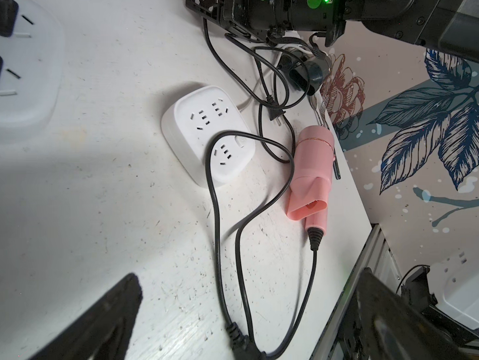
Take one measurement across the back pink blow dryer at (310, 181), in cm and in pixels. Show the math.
Real size ≈ 16.7 cm
Edge pixels: (305, 229), (317, 125)
Size in the image = sqrt((317 - 305)^2 + (229 - 125)^2) = 105 px
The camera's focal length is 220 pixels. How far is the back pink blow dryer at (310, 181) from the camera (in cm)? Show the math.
Distance from the camera = focal length * real size / size in the image = 220 * 16.7 / 105 = 35.0 cm
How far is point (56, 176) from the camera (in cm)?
15.8
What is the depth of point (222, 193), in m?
0.26
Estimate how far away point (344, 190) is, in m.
0.54
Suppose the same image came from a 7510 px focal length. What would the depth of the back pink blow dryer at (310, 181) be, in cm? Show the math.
Distance from the camera = focal length * real size / size in the image = 7510 * 16.7 / 105 = 1194.4 cm
